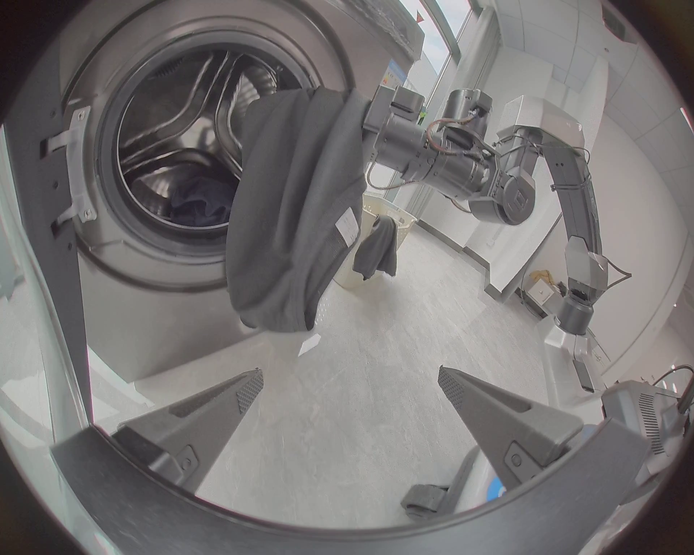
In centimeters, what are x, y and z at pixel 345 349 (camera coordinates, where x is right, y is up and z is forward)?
(-0.4, -23.3, 58.1)

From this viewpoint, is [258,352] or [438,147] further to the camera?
[258,352]

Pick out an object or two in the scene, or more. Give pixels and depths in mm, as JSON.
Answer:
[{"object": "dark blue cloth", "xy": [199, 201], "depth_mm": 313}, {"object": "white tag", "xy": [347, 227], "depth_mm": 156}]

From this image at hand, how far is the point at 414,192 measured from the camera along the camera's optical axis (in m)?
1.724

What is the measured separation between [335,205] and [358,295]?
68.8cm

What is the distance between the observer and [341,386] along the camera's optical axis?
481 millimetres

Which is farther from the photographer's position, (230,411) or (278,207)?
(278,207)

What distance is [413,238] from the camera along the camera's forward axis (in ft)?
5.877

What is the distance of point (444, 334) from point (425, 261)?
2.556ft

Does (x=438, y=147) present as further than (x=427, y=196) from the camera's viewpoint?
No

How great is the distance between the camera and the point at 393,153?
0.163 m

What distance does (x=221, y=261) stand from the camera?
288mm

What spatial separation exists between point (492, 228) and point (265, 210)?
268.8cm

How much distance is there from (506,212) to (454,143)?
0.092 metres

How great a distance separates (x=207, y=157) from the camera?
35.1cm

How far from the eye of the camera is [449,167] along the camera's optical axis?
0.158 m

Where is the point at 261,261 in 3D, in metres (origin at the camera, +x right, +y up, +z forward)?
(-0.084, 0.015, 0.177)

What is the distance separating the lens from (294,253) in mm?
163
